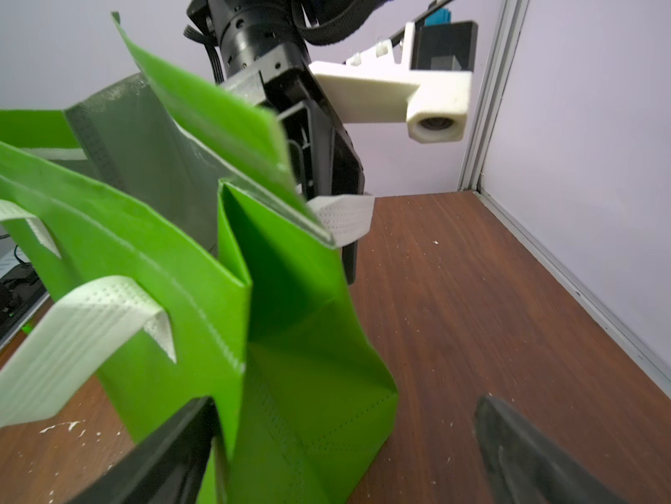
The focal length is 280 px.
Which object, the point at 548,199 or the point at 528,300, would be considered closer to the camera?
the point at 528,300

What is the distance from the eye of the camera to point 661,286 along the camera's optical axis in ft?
1.01

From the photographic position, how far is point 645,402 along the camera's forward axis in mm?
277

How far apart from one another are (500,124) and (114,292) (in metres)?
0.65

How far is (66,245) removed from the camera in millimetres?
116

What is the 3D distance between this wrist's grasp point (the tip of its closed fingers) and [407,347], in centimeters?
25.5

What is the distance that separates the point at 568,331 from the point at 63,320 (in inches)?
17.78

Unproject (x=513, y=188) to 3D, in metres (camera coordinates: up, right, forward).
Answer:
(0.109, 0.328, 0.529)

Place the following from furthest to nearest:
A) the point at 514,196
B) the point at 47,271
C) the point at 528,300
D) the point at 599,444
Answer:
the point at 514,196, the point at 528,300, the point at 599,444, the point at 47,271

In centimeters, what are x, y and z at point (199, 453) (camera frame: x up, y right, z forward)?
(-5.2, -3.8, 7.7)

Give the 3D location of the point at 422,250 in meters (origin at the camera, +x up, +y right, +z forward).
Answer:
(0.002, 0.146, 0.474)

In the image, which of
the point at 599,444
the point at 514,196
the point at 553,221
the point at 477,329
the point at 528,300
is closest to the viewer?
the point at 599,444

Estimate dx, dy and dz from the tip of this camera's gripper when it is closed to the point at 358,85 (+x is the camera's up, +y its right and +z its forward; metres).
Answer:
(0.131, 0.014, 0.052)

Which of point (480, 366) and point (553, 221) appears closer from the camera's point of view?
point (480, 366)

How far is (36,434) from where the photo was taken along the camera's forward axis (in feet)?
0.87

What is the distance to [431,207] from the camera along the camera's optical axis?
588 millimetres

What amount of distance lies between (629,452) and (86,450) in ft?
1.57

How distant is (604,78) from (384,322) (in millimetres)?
391

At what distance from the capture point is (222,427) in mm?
79

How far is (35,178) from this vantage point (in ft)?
0.33

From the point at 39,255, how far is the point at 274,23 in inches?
6.99

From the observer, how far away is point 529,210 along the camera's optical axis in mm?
485

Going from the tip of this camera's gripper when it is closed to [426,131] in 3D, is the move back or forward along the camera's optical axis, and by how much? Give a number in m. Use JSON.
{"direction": "forward", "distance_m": 0.065}

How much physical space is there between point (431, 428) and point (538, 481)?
0.738 ft

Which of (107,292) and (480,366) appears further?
(480,366)

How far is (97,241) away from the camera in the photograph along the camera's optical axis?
0.314 ft

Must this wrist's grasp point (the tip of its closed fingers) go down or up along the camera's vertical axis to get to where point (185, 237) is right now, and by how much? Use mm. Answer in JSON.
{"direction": "up", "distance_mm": 54}
